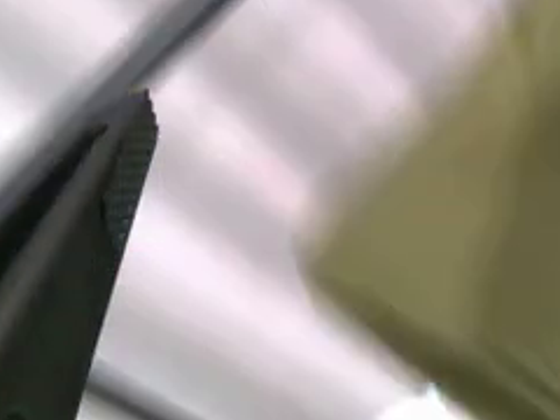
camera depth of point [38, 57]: 102.7 centimetres
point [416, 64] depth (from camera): 119.7 centimetres
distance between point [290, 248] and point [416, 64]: 36.8 centimetres
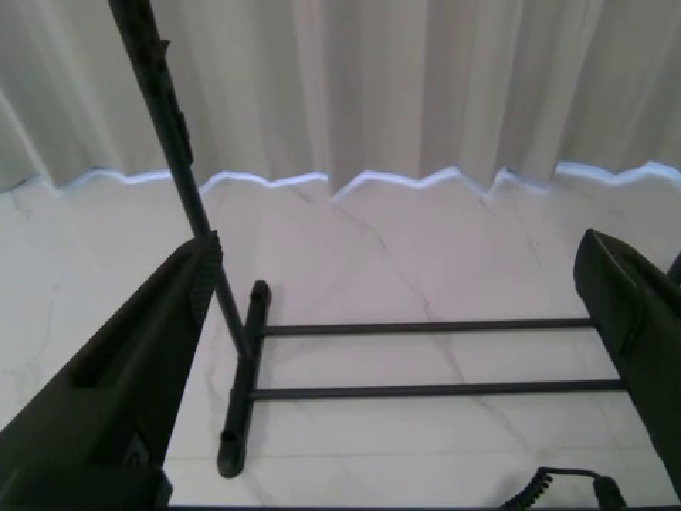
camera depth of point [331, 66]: 109.8 centimetres
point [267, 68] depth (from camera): 113.1 centimetres
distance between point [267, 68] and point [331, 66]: 15.9 centimetres
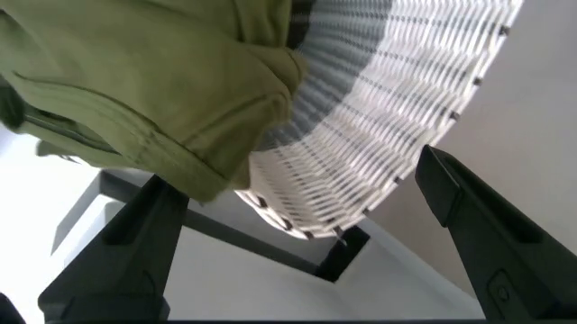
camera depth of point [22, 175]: 51.6 centimetres
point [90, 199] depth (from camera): 55.7 centimetres
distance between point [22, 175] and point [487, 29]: 72.0 centimetres
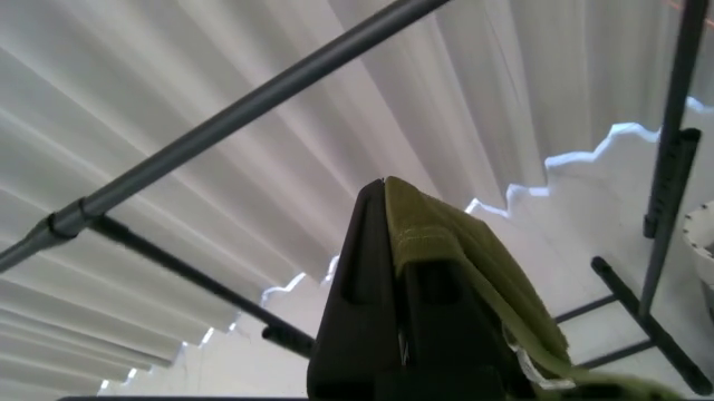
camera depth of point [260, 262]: 150.7 centimetres
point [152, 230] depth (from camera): 130.1 centimetres
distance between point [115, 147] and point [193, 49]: 39.2 centimetres
